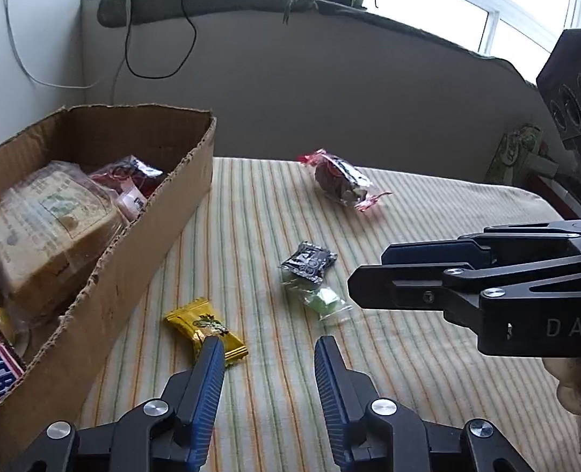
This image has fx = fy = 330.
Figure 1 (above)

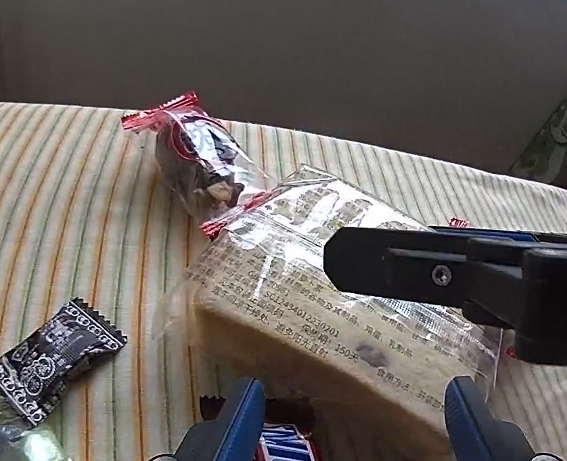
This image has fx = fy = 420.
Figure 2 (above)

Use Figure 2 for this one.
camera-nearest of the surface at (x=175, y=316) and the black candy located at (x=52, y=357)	black candy located at (x=52, y=357)
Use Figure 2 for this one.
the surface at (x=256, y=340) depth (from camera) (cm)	12.6
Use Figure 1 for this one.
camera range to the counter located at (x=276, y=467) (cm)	11.8
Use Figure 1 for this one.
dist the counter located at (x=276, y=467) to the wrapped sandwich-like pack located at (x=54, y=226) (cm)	17.4
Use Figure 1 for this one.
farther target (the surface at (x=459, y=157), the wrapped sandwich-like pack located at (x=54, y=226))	surface at (x=459, y=157)
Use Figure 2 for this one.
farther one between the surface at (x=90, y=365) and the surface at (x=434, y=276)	surface at (x=90, y=365)
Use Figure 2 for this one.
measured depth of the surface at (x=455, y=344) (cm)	12.7
